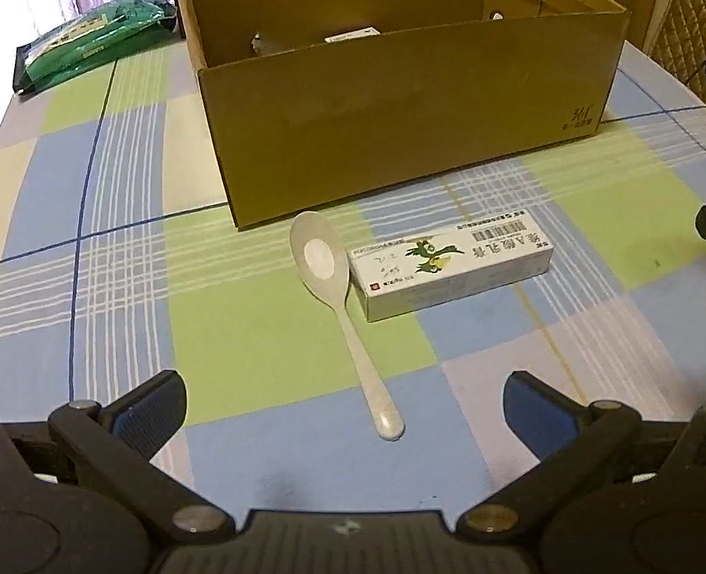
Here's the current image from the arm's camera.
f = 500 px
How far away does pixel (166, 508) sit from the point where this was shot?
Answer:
From the lens, pixel (166, 508) is about 6.3 cm away.
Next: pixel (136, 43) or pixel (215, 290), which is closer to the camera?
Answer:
Pixel (136, 43) and pixel (215, 290) differ in depth, and the closer of them is pixel (215, 290).
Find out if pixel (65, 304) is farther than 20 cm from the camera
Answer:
Yes
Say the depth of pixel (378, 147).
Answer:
The image puts pixel (378, 147) at a depth of 33.3 cm.
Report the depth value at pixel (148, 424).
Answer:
The distance from the camera to pixel (148, 424) is 11.0 cm.
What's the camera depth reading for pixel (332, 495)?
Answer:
Seen from the camera, pixel (332, 495) lies at a depth of 23.5 cm.
